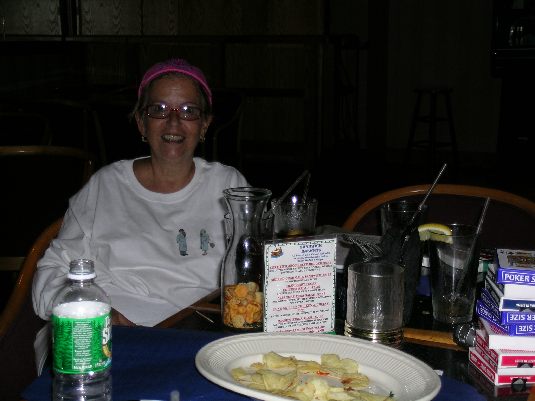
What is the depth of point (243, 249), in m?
1.490
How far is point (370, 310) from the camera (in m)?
1.385
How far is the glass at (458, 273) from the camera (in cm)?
155.1
